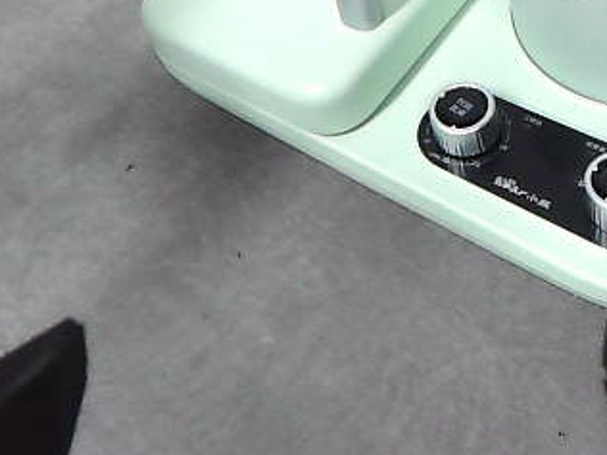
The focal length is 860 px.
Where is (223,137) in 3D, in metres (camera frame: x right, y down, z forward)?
(-0.051, -0.058, 0.552)

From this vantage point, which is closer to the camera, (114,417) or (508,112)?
(508,112)

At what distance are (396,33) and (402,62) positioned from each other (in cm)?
1.7

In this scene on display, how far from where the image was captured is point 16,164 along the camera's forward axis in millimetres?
594

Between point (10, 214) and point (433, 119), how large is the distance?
297 millimetres

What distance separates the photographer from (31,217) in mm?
565

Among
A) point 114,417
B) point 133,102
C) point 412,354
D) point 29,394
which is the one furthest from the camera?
point 133,102

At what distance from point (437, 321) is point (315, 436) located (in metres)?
0.08

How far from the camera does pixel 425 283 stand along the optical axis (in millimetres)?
458

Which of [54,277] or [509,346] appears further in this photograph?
[54,277]

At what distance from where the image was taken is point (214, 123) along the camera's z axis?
1.838 feet

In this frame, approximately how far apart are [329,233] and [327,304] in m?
0.04

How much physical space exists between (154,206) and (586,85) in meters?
0.27

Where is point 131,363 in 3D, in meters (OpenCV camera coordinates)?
(-0.093, 0.073, 0.487)

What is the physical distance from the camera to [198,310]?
0.49 meters

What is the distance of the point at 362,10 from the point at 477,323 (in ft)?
0.55

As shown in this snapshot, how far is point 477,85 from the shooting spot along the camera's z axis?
420mm

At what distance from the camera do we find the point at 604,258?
0.38m

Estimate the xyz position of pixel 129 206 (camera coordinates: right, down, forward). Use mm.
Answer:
(-108, -14, 546)

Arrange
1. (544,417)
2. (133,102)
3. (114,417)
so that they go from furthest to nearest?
(133,102) → (114,417) → (544,417)

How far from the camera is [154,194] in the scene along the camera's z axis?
0.54m

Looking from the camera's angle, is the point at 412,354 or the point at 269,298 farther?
the point at 269,298

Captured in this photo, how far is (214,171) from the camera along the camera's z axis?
1.770 ft
